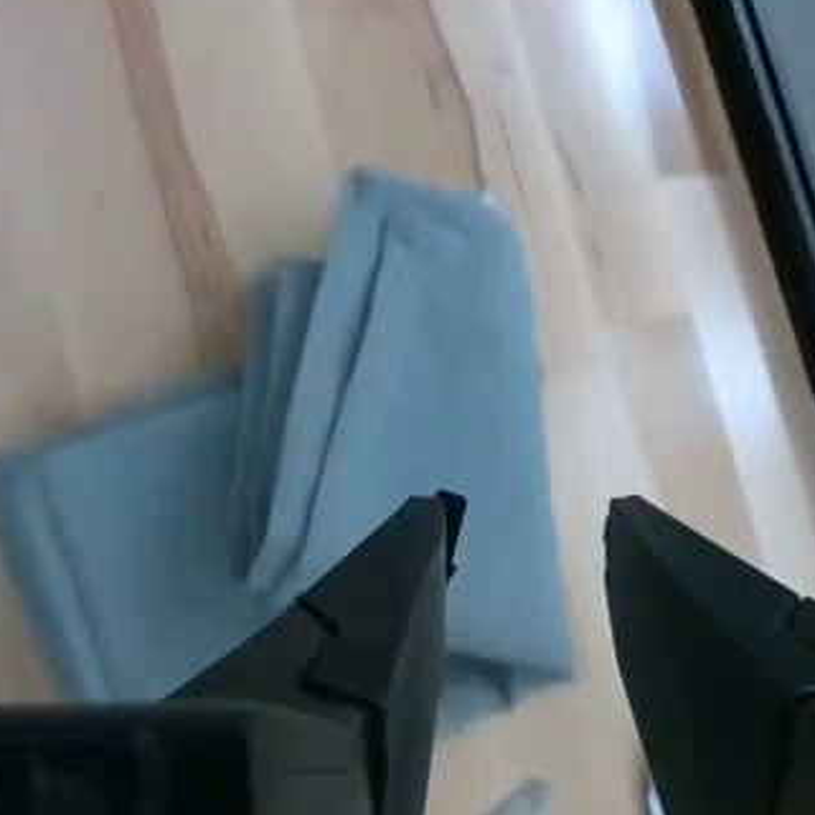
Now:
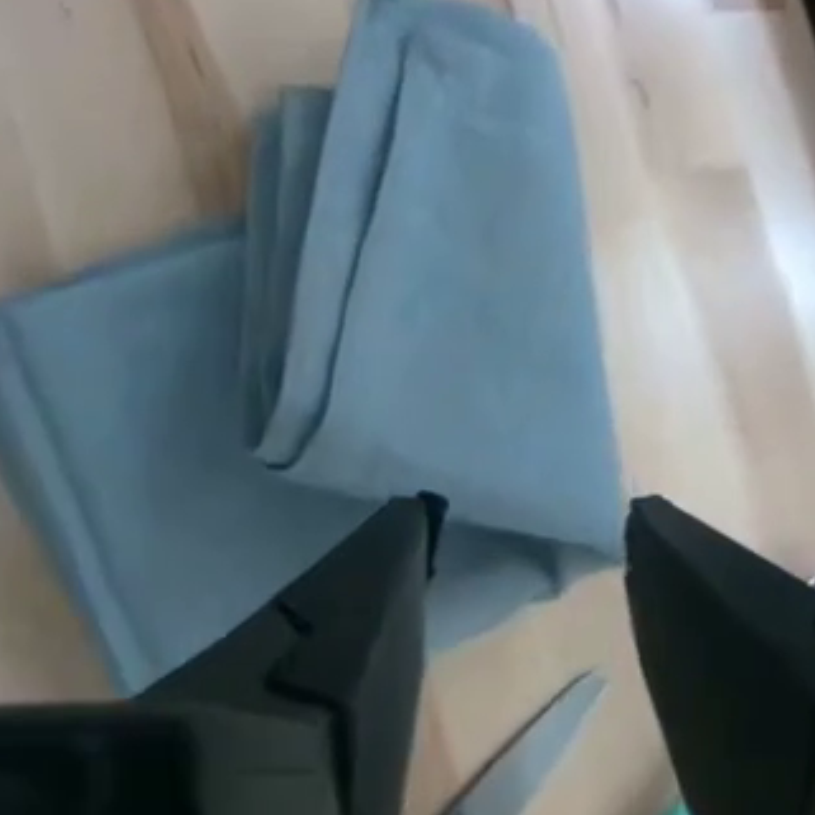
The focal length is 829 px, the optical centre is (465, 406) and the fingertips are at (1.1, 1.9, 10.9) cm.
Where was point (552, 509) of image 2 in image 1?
[504, 633]
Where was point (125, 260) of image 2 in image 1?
[137, 410]
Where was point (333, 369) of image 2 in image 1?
[313, 508]
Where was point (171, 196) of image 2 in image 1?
[178, 351]
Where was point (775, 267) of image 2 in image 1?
[716, 405]
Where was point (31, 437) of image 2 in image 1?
[49, 566]
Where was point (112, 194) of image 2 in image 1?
[131, 348]
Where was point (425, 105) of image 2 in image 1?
[400, 276]
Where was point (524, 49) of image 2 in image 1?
[486, 229]
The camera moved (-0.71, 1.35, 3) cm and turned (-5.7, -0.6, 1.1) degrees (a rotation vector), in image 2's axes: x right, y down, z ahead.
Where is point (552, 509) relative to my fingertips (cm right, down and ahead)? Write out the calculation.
In image 1: (504, 633)
Lens distortion: small
Without the rotation = (504, 633) rotated by (5.7, 0.6, -1.1) degrees = (515, 546)
Disparity in x = 515 - 552 = -37 px
Pixels from centre = 515 - 465 = 50 px
Depth = (focal length * move right - pixels from centre * move ahead) / disparity = (829 * (-0.71) - 50 * 3) / (-37) = (-588.59 - 150) / (-37) = -738.59 / (-37) = 20.0 cm
Right of the camera = (x - centre x) * depth / focal length = (552 - 465) * 20.0 / 829 = 2.1 cm
Down from the camera = (y - centre y) * depth / focal length = (509 - 406) * 20.0 / 829 = 2.5 cm
Offset = (right, down, depth) - fingertips = (2.1, 2.5, 20.0) - (1.1, 1.9, 10.9) = (1.0, 0.6, 9.1) cm
Would closing now pinch that exact spot? no
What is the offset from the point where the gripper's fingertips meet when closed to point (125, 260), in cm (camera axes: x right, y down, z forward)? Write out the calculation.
In image 1: (137, 410)
Lens distortion: small
Without the rotation = (137, 410) rotated by (5.7, 0.6, -1.1) degrees = (145, 334)
Disparity in y = 334 - 260 = 74 px
Pixels from centre = 334 - 406 = -72 px
Depth = (focal length * move down - pixels from centre * move ahead) / disparity = (829 * 1.35 - (-72) * 3) / 74 = (1119.15 - (-216)) / 74 = 1335.15 / 74 = 18.0 cm
Right of the camera = (x - centre x) * depth / focal length = (125 - 465) * 18.0 / 829 = -7.4 cm
Down from the camera = (y - centre y) * depth / focal length = (260 - 406) * 18.0 / 829 = -3.2 cm
Offset = (right, down, depth) - fingertips = (-7.4, -3.2, 18.0) - (1.1, 1.9, 10.9) = (-8.5, -5.1, 7.1) cm
Would closing now pinch that exact spot? no
